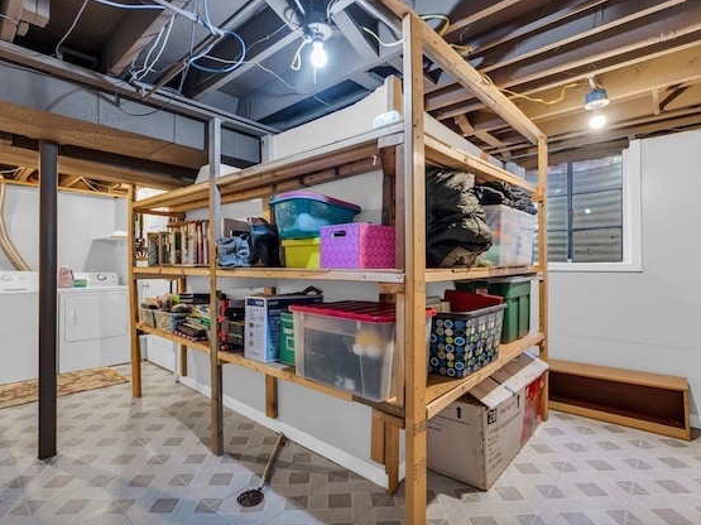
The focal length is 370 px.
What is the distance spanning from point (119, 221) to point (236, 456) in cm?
224

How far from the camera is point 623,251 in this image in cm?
309

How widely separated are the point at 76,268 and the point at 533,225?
3627mm

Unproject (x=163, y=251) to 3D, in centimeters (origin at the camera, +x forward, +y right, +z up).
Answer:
(301, -153, 9)

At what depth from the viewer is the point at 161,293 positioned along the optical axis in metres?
4.03

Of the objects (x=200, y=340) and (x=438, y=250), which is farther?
(x=200, y=340)

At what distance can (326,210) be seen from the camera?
6.05ft

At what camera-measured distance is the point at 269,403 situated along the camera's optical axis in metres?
2.55

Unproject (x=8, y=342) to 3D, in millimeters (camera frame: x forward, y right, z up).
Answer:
(1411, -1320, -309)

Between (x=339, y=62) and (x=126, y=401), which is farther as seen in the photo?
(x=126, y=401)

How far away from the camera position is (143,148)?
2.33 meters

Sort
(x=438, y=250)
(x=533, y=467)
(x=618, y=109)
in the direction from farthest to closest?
1. (x=618, y=109)
2. (x=533, y=467)
3. (x=438, y=250)

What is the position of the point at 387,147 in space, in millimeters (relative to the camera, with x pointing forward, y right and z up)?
(1425, 140, 443)

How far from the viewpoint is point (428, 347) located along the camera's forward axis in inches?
64.6

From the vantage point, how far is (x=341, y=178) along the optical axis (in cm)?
219

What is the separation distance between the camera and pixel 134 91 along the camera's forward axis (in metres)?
1.95

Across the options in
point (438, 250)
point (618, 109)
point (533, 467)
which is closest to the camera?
point (438, 250)

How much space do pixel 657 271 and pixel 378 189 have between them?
2.31 metres

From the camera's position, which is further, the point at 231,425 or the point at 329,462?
the point at 231,425

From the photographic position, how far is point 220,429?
2251 mm

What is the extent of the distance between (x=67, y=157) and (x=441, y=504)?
2.93 meters

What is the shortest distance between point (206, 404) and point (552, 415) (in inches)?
107

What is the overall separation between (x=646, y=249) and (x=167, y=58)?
3493mm
